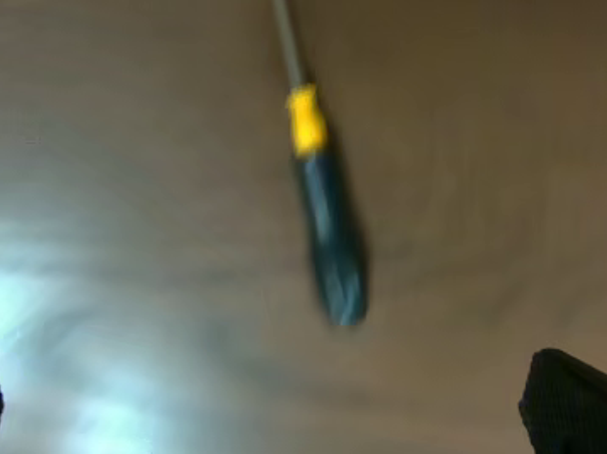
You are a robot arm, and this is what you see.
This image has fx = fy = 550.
Question: How much further along its pointing direction must the tool tip go to reach the level of the screwdriver at pixel 338,258?
Answer: about 122 mm

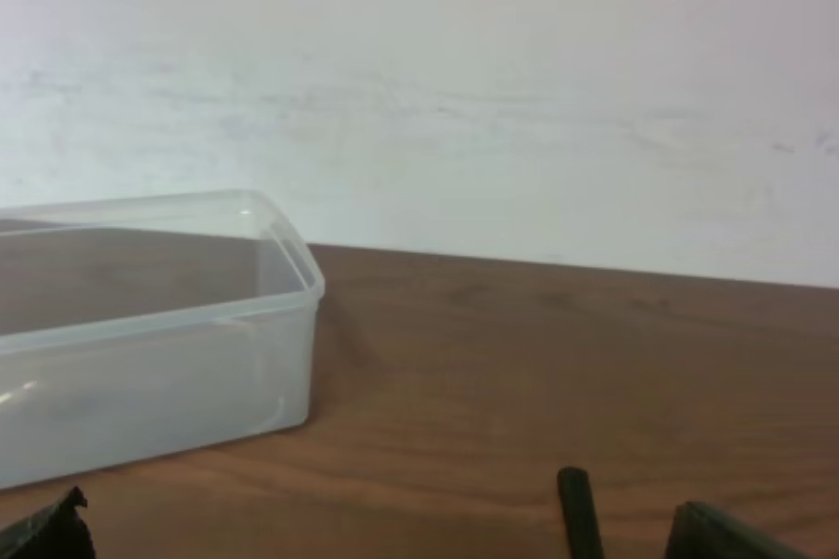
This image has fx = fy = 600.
Question: How much further along its pointing direction must the tool tip go to reach the level of the container at pixel 41,342?
Answer: about 177 mm

